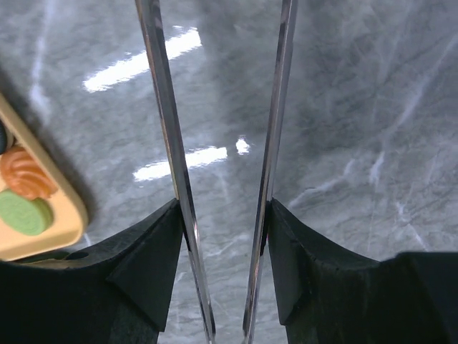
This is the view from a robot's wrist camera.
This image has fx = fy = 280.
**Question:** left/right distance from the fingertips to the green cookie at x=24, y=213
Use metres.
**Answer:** Left by 0.162 metres.

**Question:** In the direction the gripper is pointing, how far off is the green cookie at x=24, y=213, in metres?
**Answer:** ~0.033 metres.

